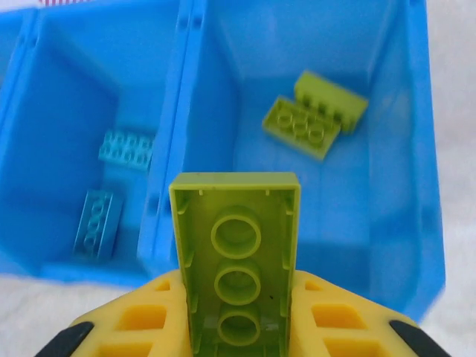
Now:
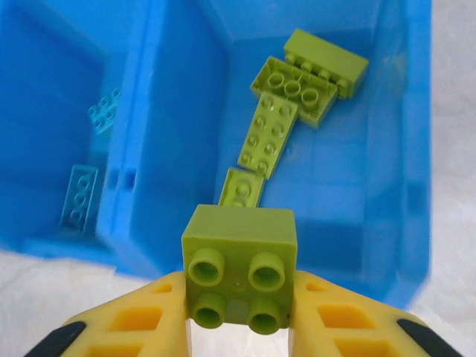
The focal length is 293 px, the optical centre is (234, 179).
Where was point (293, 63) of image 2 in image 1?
[302, 102]
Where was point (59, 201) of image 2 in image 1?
[74, 226]
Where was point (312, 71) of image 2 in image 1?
[318, 110]
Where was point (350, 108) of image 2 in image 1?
[352, 142]
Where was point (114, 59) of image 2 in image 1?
[128, 91]
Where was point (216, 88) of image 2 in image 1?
[231, 121]
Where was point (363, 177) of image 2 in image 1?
[366, 203]
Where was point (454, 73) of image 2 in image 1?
[440, 113]
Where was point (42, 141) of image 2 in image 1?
[63, 168]
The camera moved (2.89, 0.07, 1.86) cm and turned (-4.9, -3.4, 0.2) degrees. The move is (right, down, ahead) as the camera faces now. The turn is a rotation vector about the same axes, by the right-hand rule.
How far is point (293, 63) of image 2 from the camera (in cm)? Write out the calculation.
Match in image 1: (302, 102)
Lens distortion: small
Without the rotation = (302, 102) rotated by (4.9, 3.4, -0.2) degrees = (322, 73)
Disparity in x = 322 - 293 = 29 px
Pixels from centre = 322 - 234 = 88 px
Depth = (focal length × move right - pixels from centre × move ahead) / disparity = (293 × 2.89 - 88 × 1.86) / 29 = (846.77 - 163.68) / 29 = 683.09 / 29 = 23.6 cm
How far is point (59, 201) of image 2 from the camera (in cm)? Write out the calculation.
Match in image 1: (74, 226)
Lens distortion: small
Without the rotation = (74, 226) rotated by (4.9, 3.4, -0.2) degrees = (97, 200)
Disparity in x = 97 - 59 = 38 px
Pixels from centre = 97 - 234 = -137 px
Depth = (focal length × move right - pixels from centre × move ahead) / disparity = (293 × 2.89 - (-137) × 1.86) / 38 = (846.77 - (-254.82)) / 38 = 1101.59 / 38 = 29.0 cm
